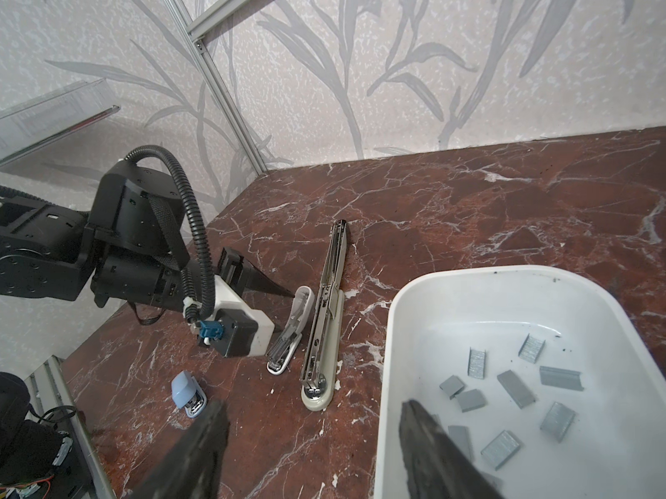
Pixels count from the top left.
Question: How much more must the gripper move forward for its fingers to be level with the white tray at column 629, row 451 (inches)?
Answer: 1.9 in

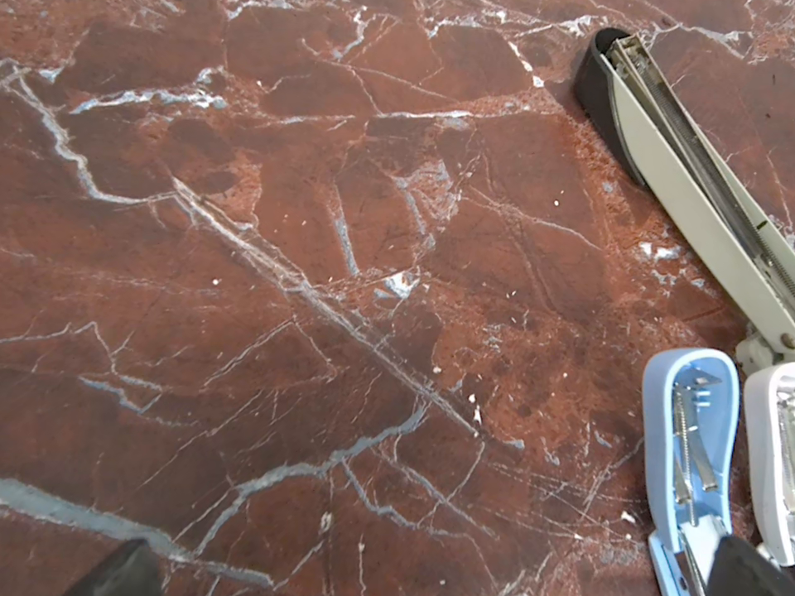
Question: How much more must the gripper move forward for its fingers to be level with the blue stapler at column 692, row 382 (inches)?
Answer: 2.9 in

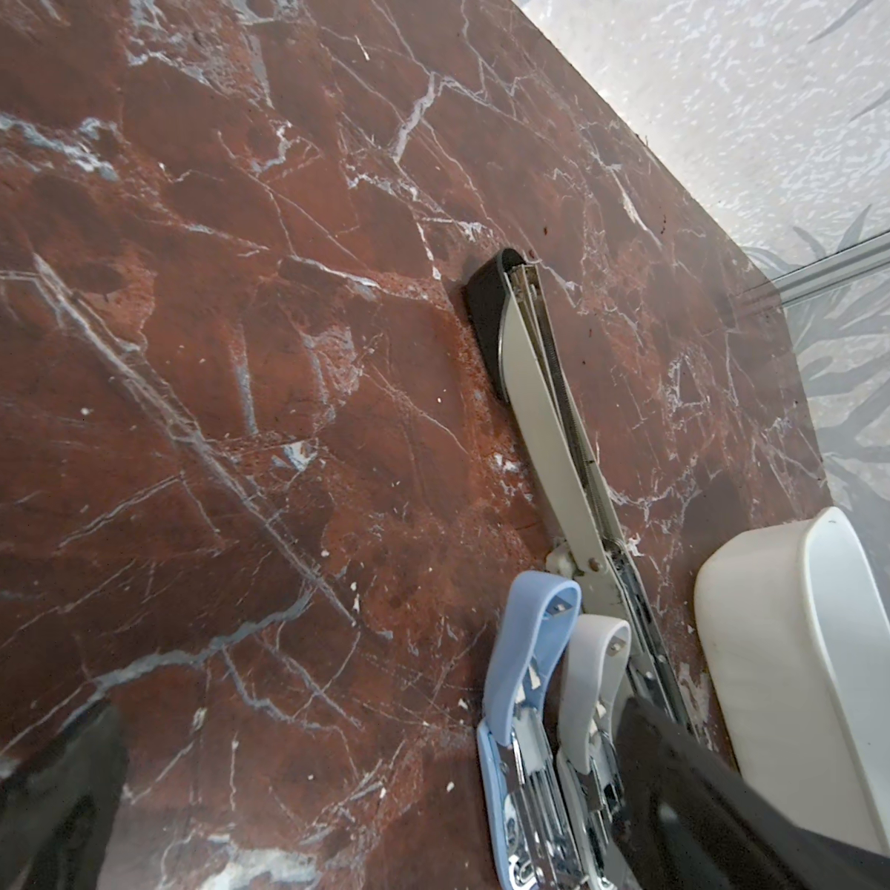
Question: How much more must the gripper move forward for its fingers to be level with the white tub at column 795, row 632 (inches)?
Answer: 5.2 in

